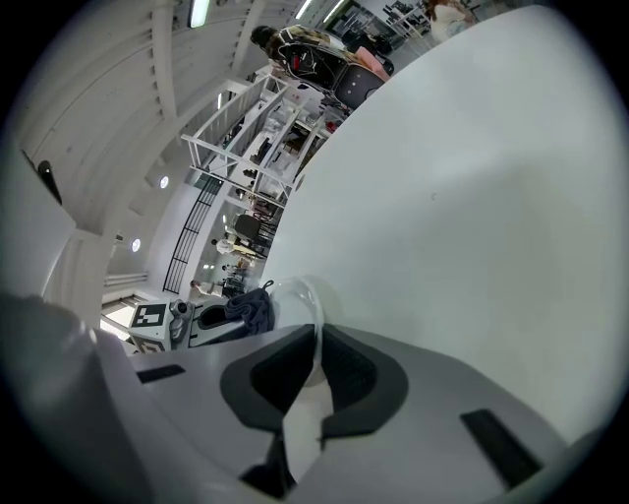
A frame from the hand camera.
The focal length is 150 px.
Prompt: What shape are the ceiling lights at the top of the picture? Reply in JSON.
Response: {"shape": "long thin strips"}

Prompt: Find the distance between the cloth at (254, 306) and the surface at (393, 306). No need to be exact.
Response: 0.19 m.

Prompt: For this image, determine the depth of the surface at (397, 268). No need to be exact.
Response: 0.10 m.

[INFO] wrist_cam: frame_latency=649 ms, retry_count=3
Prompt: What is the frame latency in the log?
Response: 649 ms

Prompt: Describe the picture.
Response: A fisheye view past a gripper's dark fingertips shows a white table, with a dark cloth near the gripper and a large room with metal frames and people in the background.

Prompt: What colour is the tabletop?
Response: White

Prompt: Which has the larger depth value, the surface at (452, 217) or the surface at (353, 183)?
Response: The surface at (353, 183).

Prompt: From the camera's point of view, which is nearer: the cloth at (254, 306) or the surface at (376, 160)?
Response: The surface at (376, 160).

